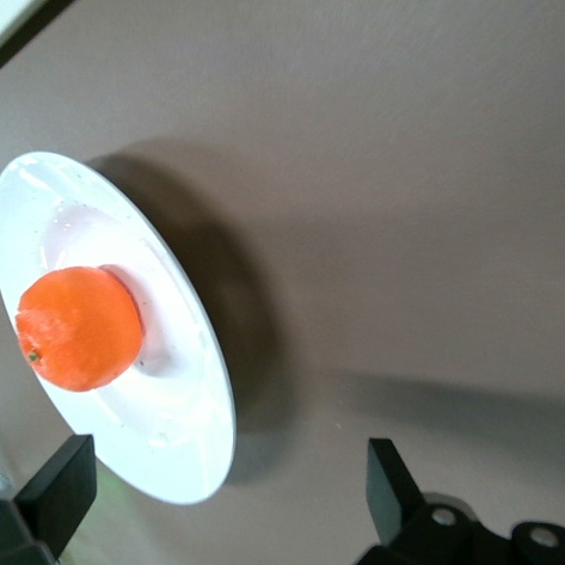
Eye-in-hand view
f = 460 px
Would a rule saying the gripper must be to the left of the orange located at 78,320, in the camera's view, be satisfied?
no
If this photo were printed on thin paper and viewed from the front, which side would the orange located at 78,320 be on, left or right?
left
